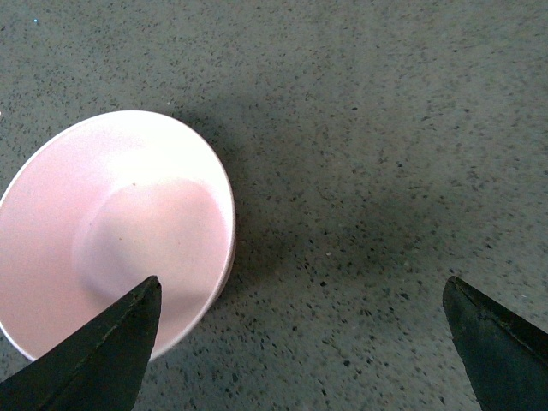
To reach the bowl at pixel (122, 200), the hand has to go left.
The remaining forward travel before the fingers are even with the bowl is 9.7 centimeters.
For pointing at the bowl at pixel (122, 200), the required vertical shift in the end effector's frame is down.
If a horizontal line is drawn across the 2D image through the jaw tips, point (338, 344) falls below it.
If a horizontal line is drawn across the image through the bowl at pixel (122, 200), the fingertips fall below it.
